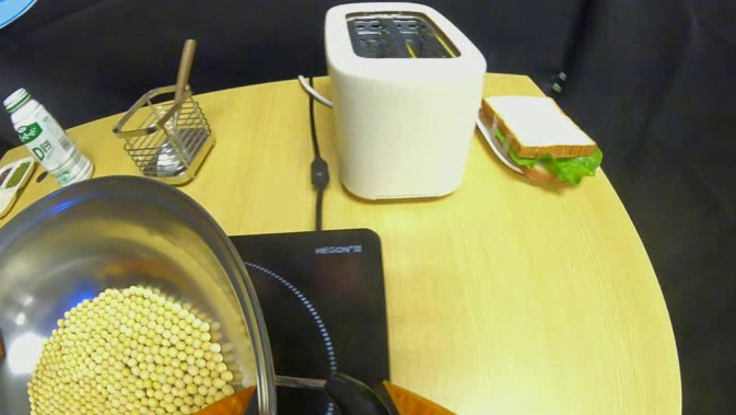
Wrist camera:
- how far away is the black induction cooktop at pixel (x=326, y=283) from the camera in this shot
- 25.1 centimeters
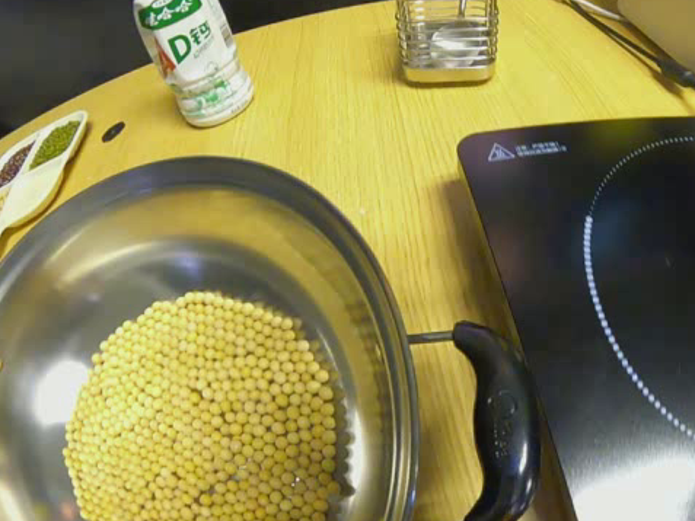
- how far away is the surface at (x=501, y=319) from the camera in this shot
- 22.7 centimeters
